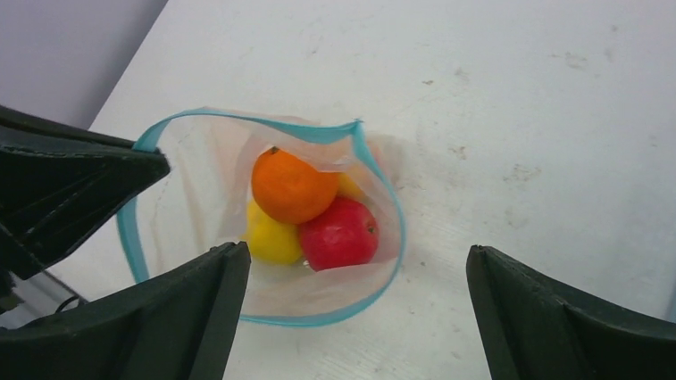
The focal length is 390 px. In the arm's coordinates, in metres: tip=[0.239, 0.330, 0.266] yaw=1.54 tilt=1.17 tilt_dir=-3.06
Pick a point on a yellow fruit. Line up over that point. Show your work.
Yellow fruit: at (271, 236)
Spot straight below the gripper: (426, 291)
Error right in the picture ≈ -0.142 m
Error up in the picture ≈ 0.051 m
Picture right, in the arm's axes = (cos(yaw), sin(yaw)) = (cos(1.54), sin(1.54)) = (0.031, 1.000)
Picture up, in the arm's axes = (-sin(yaw), cos(yaw)) = (-1.000, 0.031)
Move = error right × picture right + error up × picture up = -0.142 × (0.031, 1.000) + 0.051 × (-1.000, 0.031) = (-0.055, -0.140) m
Goal = tip + move = (0.239, 0.330) + (-0.055, -0.140) = (0.184, 0.190) m
Length of the move = √((-0.055)² + (-0.140)²) = 0.150 m
Lined up before moving (within 0.02 m)? 0.150 ≥ 0.02, so no
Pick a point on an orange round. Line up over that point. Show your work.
Orange round: at (295, 190)
Spot straight below the gripper: (426, 291)
Error right in the picture ≈ -0.090 m
Error up in the picture ≈ 0.074 m
Picture right, in the arm's axes = (cos(yaw), sin(yaw)) = (cos(1.54), sin(1.54)) = (0.031, 1.000)
Picture up, in the arm's axes = (-sin(yaw), cos(yaw)) = (-1.000, 0.031)
Move = error right × picture right + error up × picture up = -0.090 × (0.031, 1.000) + 0.074 × (-1.000, 0.031) = (-0.077, -0.088) m
Goal = tip + move = (0.239, 0.330) + (-0.077, -0.088) = (0.162, 0.242) m
Length of the move = √((-0.077)² + (-0.088)²) = 0.117 m
Lined up before moving (within 0.02 m)? 0.117 ≥ 0.02, so no
